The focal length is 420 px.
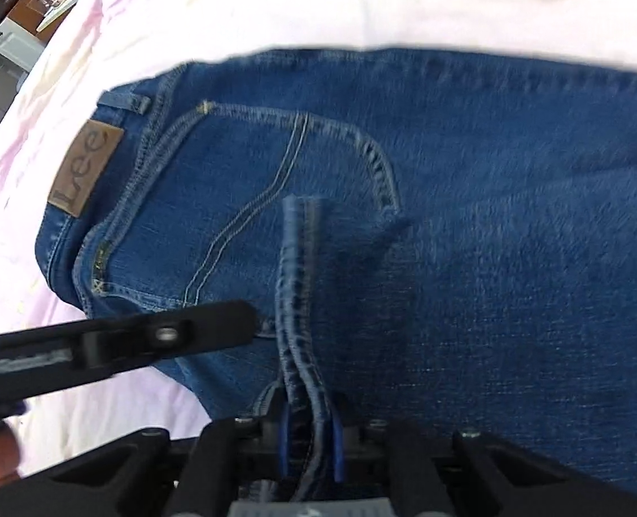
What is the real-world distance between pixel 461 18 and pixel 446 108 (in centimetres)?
8.3

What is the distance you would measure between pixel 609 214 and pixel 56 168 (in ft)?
1.730

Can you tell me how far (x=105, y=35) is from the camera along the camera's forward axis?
524 mm

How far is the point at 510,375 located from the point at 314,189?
14.3 cm

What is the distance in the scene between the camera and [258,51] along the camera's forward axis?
30.2cm

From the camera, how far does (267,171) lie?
0.253 meters

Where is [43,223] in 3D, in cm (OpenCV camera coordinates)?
(-23.7, -3.7, 30.9)

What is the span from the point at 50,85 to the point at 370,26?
592 mm

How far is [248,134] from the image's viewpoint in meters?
0.270

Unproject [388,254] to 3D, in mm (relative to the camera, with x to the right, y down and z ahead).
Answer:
(30, -2, 178)

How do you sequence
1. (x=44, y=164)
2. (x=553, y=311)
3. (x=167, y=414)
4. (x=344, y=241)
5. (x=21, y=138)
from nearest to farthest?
1. (x=553, y=311)
2. (x=344, y=241)
3. (x=167, y=414)
4. (x=44, y=164)
5. (x=21, y=138)

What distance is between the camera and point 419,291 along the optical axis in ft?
0.556

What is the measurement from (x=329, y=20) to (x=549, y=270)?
24.9cm

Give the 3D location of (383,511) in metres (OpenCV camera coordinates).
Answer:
(0.010, 0.039, 0.057)

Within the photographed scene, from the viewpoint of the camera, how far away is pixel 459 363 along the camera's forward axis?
0.154 meters

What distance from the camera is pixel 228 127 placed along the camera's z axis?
27.9 centimetres

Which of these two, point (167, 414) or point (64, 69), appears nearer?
point (167, 414)

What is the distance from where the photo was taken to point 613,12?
7.32 inches

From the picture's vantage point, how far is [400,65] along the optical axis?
0.786ft

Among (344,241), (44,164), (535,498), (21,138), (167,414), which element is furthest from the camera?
(21,138)

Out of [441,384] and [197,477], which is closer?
[197,477]

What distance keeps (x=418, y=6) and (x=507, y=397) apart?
25.9 centimetres

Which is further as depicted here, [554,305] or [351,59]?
[351,59]
